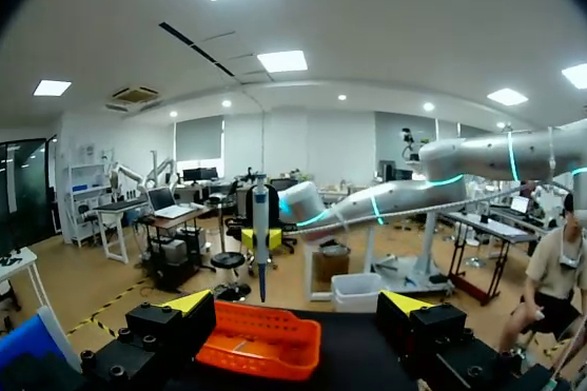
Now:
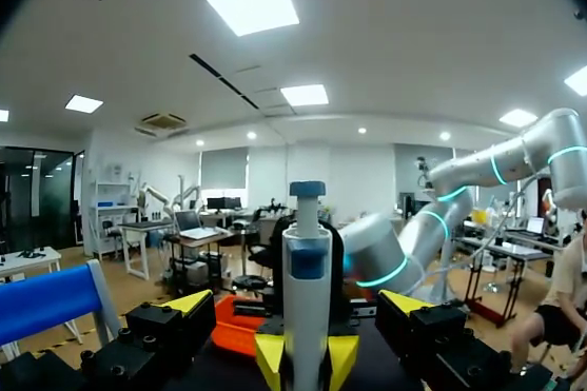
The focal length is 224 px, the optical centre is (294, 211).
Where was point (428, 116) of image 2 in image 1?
[412, 86]
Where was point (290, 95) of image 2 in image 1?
[267, 61]
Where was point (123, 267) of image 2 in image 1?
[102, 252]
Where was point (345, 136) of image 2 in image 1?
[324, 103]
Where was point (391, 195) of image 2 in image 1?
[371, 163]
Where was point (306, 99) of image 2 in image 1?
[284, 65]
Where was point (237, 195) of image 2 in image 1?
[213, 165]
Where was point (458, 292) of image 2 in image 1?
[442, 266]
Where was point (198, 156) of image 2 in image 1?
[172, 127]
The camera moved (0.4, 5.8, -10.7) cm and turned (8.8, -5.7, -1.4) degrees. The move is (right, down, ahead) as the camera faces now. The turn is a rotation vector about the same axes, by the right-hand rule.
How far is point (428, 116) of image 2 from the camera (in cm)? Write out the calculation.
In image 1: (412, 86)
Lens distortion: too large to triangulate
Estimated depth ≈ 313.0 cm
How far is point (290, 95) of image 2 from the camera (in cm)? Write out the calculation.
In image 1: (267, 61)
Lens distortion: too large to triangulate
Estimated depth ≈ 281.0 cm
